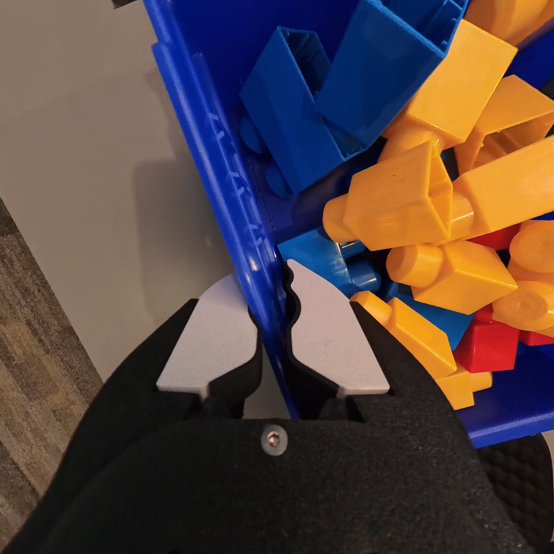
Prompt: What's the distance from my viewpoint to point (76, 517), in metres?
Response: 0.039 metres from the camera.

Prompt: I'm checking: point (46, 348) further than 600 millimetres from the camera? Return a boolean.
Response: true

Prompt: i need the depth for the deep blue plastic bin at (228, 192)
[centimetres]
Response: Roughly 9.0 centimetres.

